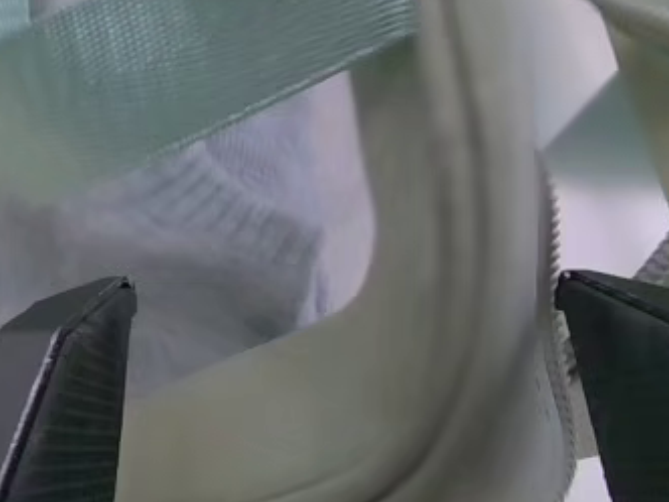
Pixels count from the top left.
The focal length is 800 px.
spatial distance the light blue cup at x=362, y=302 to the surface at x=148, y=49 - Light blue cup not found
